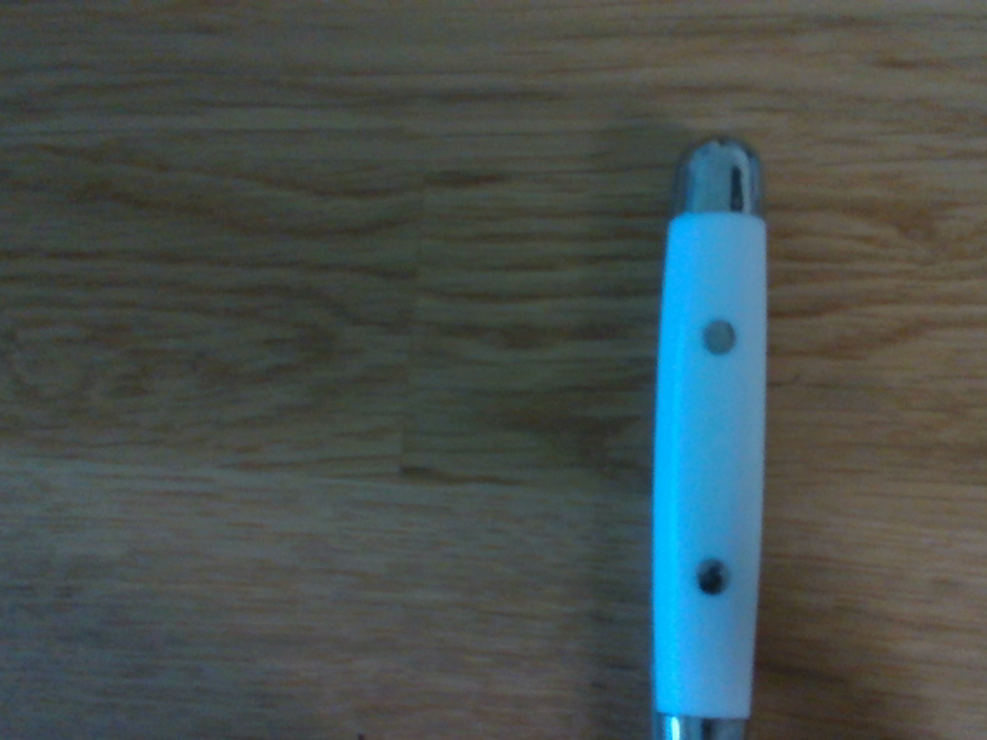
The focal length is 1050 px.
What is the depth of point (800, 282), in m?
0.161
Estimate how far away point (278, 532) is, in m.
0.156
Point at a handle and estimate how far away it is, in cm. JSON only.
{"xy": [711, 487], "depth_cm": 14.2}
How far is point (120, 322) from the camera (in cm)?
16.0
